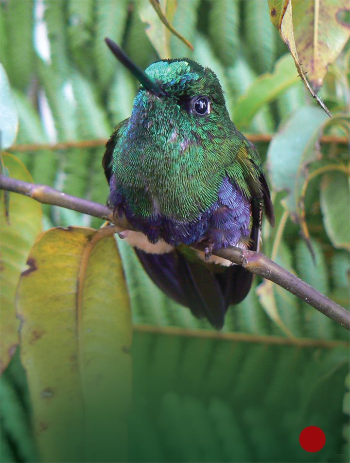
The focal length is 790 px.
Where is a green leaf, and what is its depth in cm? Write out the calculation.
Location: (294, 151)
Edges: (286, 207), (308, 106)
Span in the image = sqrt((308 - 286)**2 + (207 - 106)**2) = 103 px
Actual span ~ 2.4 cm
Distance = focal length * actual span / span in the image = 790 * 2.4 / 103 = 18.4 cm
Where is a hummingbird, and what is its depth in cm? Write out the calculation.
Location: (186, 184)
Edges: (161, 60), (217, 328)
Span in the image = sqrt((217 - 161)**2 + (328 - 60)**2) = 274 px
Actual span ~ 5.8 cm
Distance = focal length * actual span / span in the image = 790 * 5.8 / 274 = 16.7 cm
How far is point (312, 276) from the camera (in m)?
0.227
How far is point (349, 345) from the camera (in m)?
0.222
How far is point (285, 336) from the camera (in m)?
0.234
